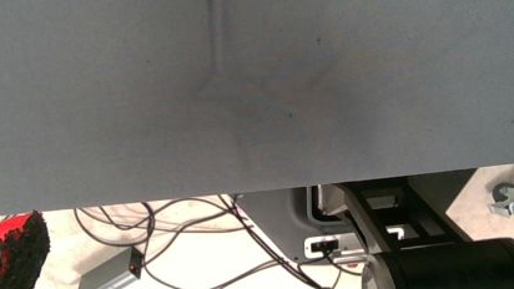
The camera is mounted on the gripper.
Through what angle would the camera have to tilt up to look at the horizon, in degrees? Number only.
58
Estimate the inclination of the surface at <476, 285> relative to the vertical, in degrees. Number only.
30
